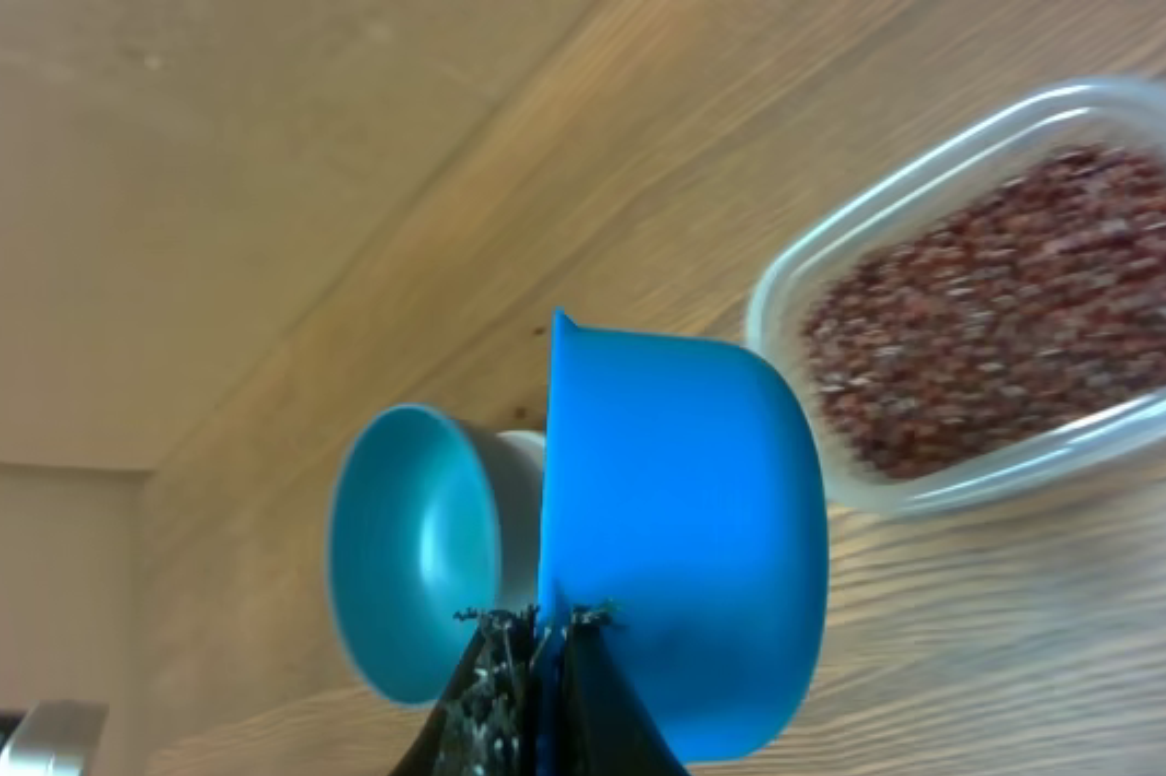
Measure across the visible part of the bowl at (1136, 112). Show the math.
True span ≈ 11.9 cm
Opposite edges: (946, 142), (1105, 461)
Span in pixels = √((1105 − 946)² + (461 − 142)²) = 356 px
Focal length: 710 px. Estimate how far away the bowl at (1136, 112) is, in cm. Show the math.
Depth = focal length × true span ÷ span in pixels = 710 × 11.9 ÷ 356 = 23.7 cm
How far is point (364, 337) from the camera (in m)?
0.651
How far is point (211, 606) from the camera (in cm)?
81.9
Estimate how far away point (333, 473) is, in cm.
66.1
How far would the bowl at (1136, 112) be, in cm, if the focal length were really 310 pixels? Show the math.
Depth = focal length × true span ÷ span in pixels = 310 × 11.9 ÷ 356 = 10.4 cm
